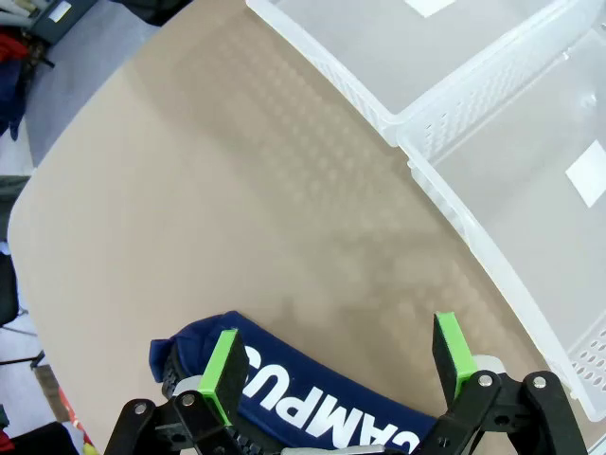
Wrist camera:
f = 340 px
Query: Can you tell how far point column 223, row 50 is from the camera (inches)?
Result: 11.5 inches
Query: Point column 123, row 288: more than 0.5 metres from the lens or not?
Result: No
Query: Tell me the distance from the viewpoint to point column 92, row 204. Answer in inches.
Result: 12.3 inches
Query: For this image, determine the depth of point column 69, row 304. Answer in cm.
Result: 30.9 centimetres
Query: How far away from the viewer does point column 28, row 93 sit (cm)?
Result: 181.0 centimetres
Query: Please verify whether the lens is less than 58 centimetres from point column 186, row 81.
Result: Yes
